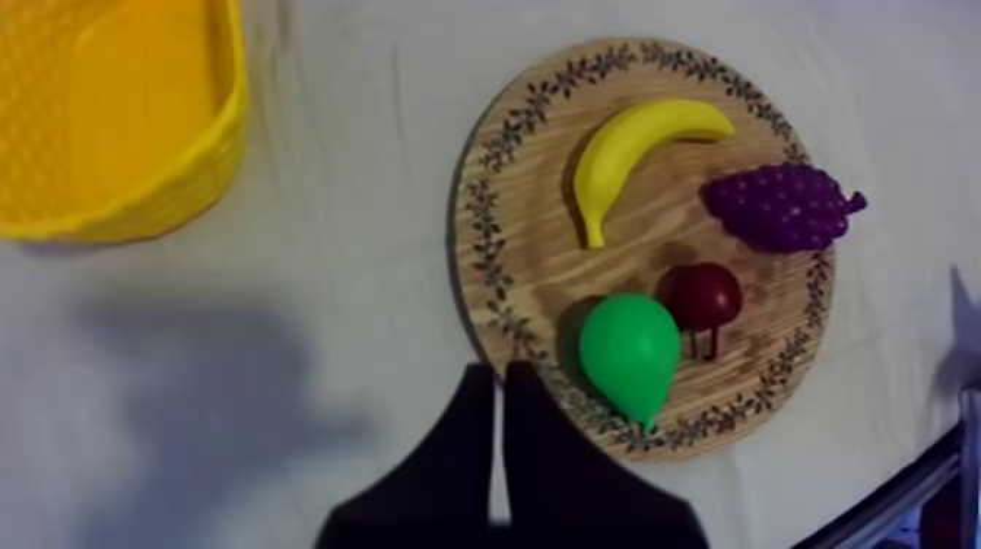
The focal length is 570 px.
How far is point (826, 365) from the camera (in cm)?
43.1
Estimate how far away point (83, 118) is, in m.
0.333
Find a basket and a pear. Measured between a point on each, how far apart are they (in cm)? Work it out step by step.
Basket: pixel (116, 116), depth ≈ 34.1 cm
Pear: pixel (631, 356), depth ≈ 34.3 cm
Gap in the image plane ≈ 40.5 cm
Depth gap = 34.3 - 34.1 = 0.2 cm
Total distance = sqrt(gap in the image plane^2 + depth gap^2) = sqrt(40.5^2 + 0.2^2) = 40.5 cm
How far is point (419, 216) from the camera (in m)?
0.385
